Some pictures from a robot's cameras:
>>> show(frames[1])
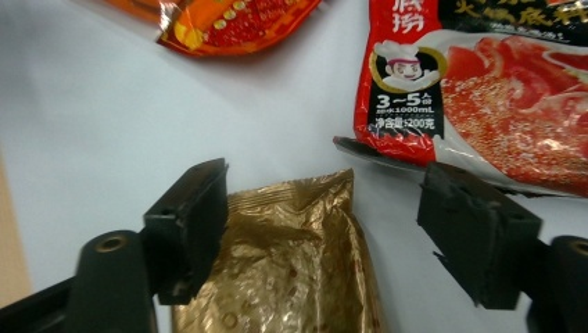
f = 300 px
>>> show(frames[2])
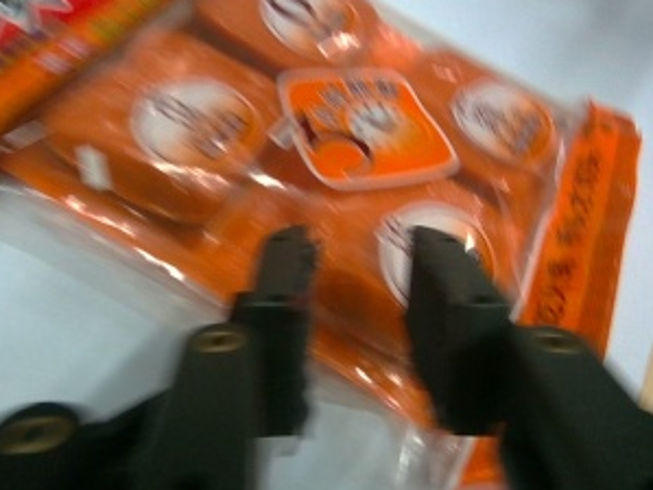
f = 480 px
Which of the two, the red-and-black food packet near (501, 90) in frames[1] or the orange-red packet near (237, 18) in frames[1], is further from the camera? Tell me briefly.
The orange-red packet, by depth.

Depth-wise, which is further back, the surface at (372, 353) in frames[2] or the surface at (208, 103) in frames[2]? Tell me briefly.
The surface at (208, 103) in frames[2].

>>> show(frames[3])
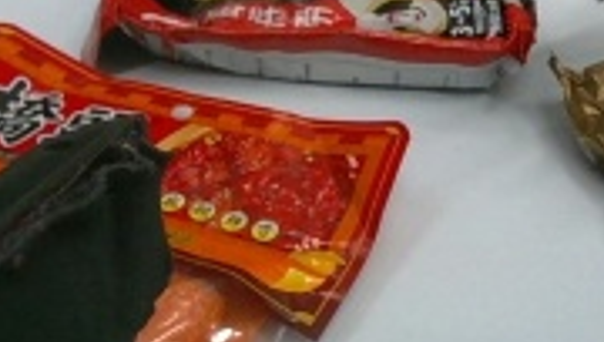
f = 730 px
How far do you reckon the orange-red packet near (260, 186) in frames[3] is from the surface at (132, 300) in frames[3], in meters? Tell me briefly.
Looks like 0.175 m.

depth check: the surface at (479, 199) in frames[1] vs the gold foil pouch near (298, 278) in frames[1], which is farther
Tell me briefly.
The gold foil pouch near (298, 278) in frames[1], by depth.

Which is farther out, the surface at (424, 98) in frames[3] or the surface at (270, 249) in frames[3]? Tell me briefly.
The surface at (424, 98) in frames[3] is the farther one.

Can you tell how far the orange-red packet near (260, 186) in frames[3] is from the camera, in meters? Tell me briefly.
The camera is 0.260 m from the orange-red packet near (260, 186) in frames[3].

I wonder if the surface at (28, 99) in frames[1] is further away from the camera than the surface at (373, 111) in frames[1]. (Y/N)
Y.

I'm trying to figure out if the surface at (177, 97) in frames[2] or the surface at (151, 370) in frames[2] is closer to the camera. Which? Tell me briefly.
The surface at (151, 370) in frames[2], I think.

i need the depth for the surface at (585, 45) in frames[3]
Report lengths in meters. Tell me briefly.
Roughly 0.372 m from the viewpoint.

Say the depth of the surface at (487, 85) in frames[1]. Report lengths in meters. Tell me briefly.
About 0.139 m.

